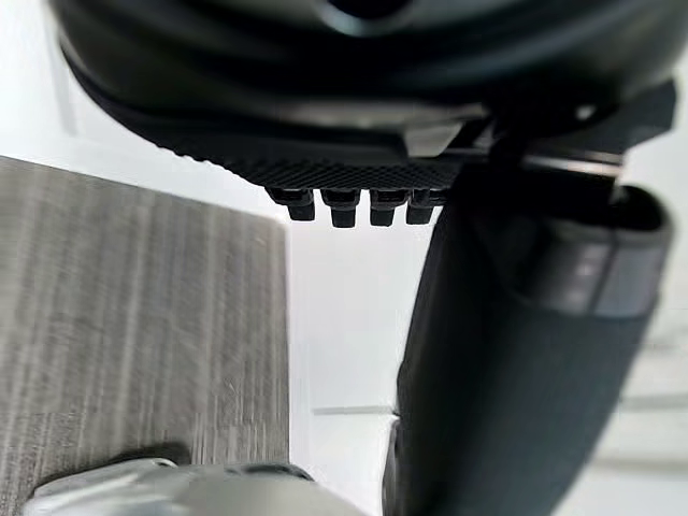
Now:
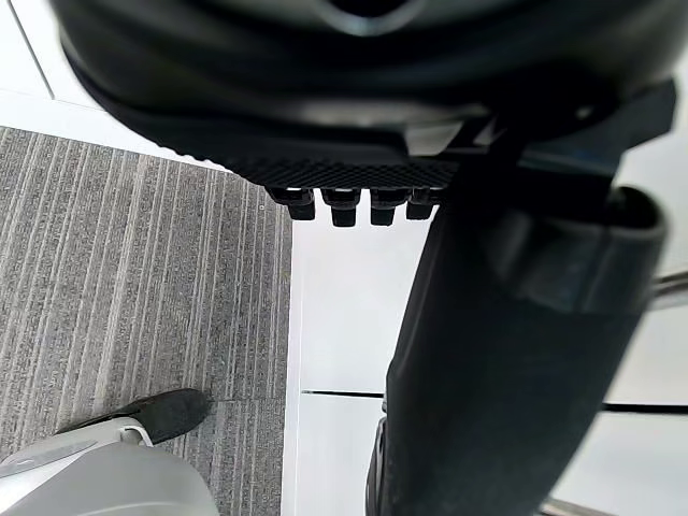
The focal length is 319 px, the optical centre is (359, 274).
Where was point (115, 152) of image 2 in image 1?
[121, 186]
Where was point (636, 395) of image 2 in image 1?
hidden
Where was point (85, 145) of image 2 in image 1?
[90, 179]
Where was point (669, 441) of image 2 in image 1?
[628, 411]
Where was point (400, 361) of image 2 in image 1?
on the gripper
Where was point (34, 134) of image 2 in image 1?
[37, 166]
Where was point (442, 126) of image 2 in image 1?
on the gripper
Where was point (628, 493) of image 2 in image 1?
[610, 439]
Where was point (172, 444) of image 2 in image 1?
[190, 469]
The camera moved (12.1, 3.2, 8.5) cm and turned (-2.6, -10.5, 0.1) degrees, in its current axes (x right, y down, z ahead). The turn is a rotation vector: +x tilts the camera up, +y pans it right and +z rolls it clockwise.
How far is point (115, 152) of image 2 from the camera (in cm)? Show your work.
Match in image 1: (121, 186)
Lens distortion: small
Corrected for the turn = (121, 186) rotated by (2.6, 10.5, -0.1) degrees = (199, 181)
Disparity in x = 199 − 115 = 84 px
Pixels from centre = 199 − 359 = -160 px
Depth = (focal length × move right − pixels from centre × move ahead) ÷ disparity = (319 × 12.1 − (-160) × 8.5) ÷ 84 = (3859.9 − (-1360)) ÷ 84 = 5219.9 ÷ 84 = 62.1 cm
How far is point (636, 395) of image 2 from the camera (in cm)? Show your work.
Match in image 1: hidden, so can't triangulate
Depth ≈ 10.4 cm
